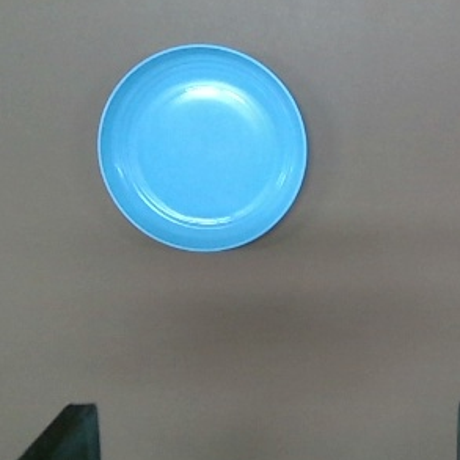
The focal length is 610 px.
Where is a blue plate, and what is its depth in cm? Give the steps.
Position in the image: (200, 135)
Edges: (99, 147), (305, 147)
Apparent span = 305 - 99 = 206 px
Actual span ≈ 19.5 cm
Depth = focal length · actual span / apparent span = 610 · 19.5 / 206 = 57.7 cm
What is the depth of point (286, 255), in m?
0.62
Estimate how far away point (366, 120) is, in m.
0.60
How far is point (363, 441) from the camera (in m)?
0.66
